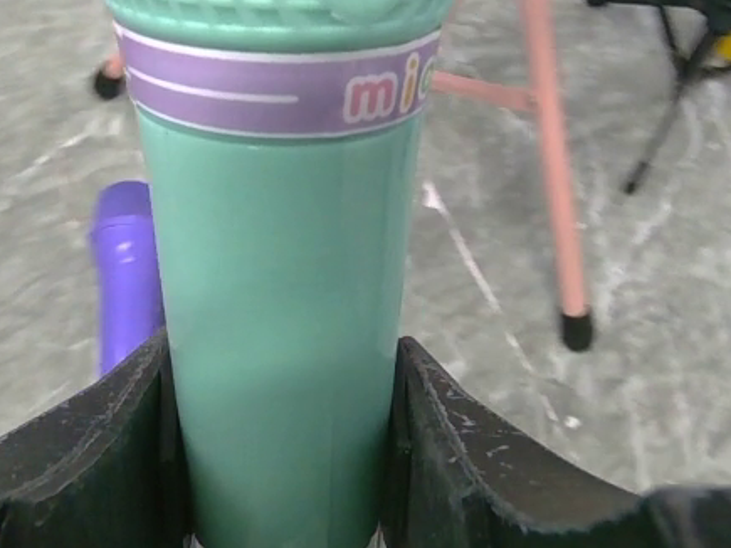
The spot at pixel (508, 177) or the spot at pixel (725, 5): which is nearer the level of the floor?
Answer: the spot at pixel (508, 177)
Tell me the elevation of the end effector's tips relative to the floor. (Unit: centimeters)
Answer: around 26.4 centimetres
